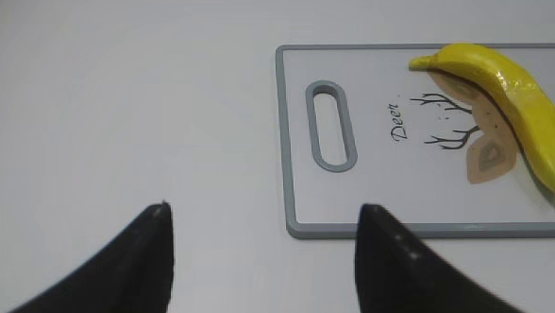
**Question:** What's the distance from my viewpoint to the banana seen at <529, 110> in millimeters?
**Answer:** 416

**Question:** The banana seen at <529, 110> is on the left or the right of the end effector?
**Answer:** right

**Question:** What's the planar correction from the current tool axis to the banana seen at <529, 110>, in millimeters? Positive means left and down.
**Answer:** -240, 69

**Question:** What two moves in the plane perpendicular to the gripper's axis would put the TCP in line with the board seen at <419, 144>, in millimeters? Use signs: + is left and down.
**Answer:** -148, 102

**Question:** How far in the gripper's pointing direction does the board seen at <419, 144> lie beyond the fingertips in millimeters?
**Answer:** 291

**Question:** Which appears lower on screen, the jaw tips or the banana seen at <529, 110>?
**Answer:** the jaw tips

